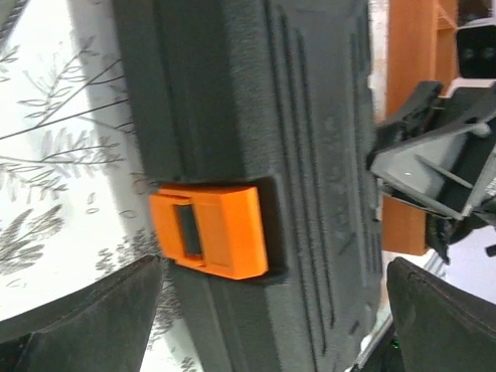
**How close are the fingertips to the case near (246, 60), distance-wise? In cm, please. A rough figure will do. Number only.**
7

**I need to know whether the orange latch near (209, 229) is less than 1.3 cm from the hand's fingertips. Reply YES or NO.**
NO

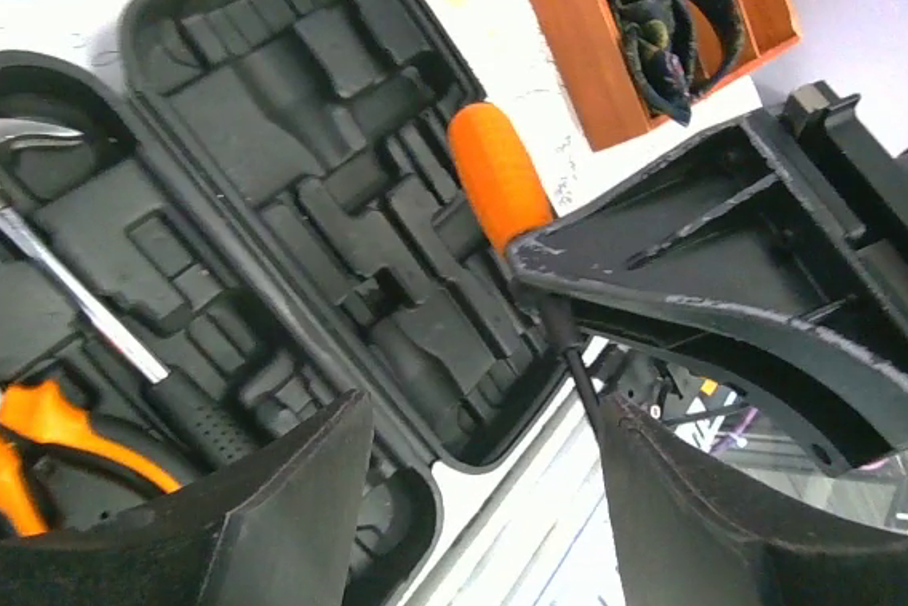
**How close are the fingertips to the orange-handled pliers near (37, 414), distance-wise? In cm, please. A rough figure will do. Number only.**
16

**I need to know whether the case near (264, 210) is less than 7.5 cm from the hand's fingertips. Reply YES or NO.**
NO

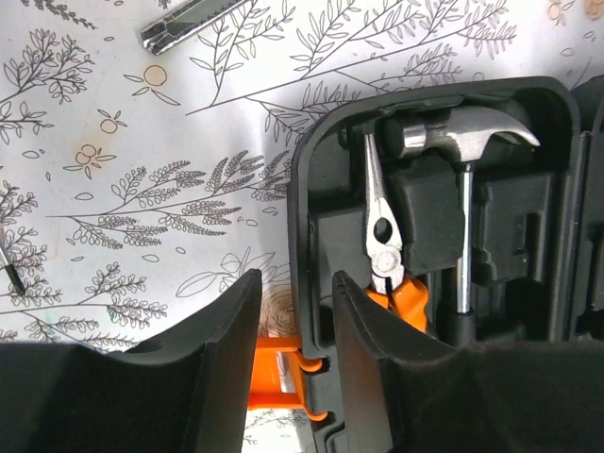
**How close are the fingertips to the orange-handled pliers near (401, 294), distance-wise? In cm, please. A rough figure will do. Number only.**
6

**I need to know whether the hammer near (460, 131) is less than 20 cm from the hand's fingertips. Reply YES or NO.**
YES

